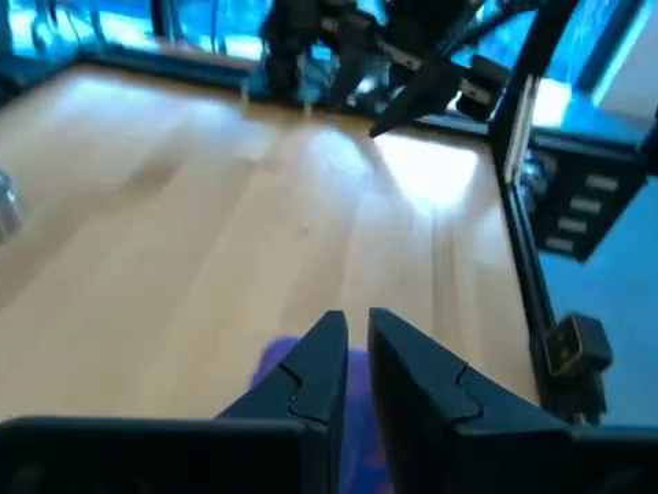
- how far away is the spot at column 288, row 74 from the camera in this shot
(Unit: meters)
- Around 0.717 meters.
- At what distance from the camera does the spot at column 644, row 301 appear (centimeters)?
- 185.7 centimeters from the camera.
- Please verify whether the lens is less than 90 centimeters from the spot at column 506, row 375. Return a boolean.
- true
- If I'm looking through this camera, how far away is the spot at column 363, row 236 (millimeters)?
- 529 millimeters or so.
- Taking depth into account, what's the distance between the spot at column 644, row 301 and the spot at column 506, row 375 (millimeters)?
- My estimate is 1820 millimeters.
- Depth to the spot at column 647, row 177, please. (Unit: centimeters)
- Approximately 72.2 centimeters.
